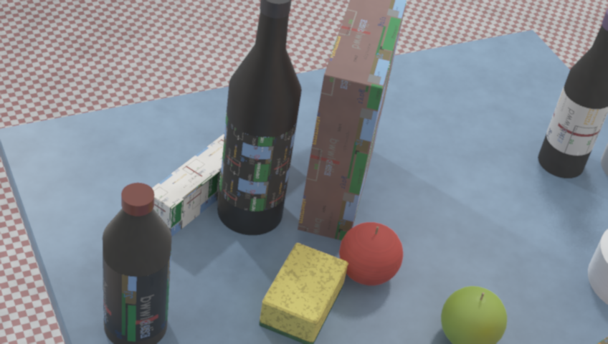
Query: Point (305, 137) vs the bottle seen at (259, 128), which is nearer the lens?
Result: The bottle seen at (259, 128)
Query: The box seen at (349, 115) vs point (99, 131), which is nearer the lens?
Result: The box seen at (349, 115)
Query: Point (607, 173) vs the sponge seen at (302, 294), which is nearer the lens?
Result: The sponge seen at (302, 294)
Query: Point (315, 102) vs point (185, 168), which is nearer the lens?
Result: Point (185, 168)
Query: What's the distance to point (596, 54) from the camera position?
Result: Roughly 1.22 metres
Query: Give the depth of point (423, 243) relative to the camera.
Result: Roughly 1.22 metres
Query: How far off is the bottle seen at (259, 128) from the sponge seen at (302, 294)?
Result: Roughly 0.18 metres
